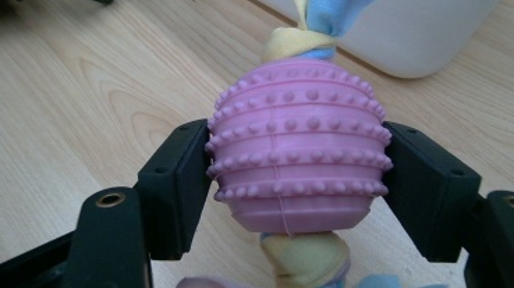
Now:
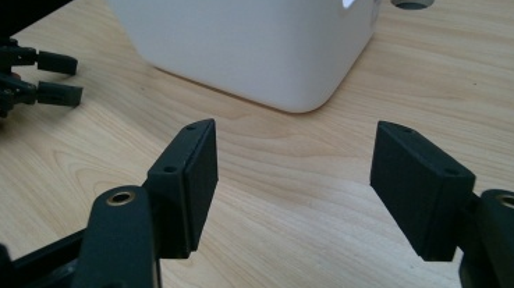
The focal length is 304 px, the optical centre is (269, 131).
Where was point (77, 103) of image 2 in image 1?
[109, 1]
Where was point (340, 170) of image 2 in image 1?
hidden
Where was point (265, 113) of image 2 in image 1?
[350, 68]
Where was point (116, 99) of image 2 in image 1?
[159, 7]
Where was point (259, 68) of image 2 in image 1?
[376, 13]
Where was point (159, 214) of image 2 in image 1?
on the gripper
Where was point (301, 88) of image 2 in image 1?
[421, 51]
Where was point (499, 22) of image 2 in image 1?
out of view
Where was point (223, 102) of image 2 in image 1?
hidden
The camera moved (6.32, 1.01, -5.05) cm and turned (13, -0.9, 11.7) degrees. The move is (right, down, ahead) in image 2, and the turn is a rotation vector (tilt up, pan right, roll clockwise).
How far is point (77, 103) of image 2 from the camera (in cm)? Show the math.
In image 1: (109, 1)
Lens distortion: small
Without the rotation = (109, 1) rotated by (-13, 0.9, -11.7) degrees = (109, 108)
Disparity in x = 109 - 77 = 32 px
Pixels from centre = 109 - 269 = -160 px
Depth = (focal length × move right - pixels from centre × move ahead) / disparity = (304 × 6.32 - (-160) × (-5.05)) / 32 = (1921.28 - 808) / 32 = 1113.28 / 32 = 34.8 cm
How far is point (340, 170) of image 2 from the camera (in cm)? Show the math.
In image 1: hidden, so can't triangulate
Estimated depth ≈ 23.4 cm
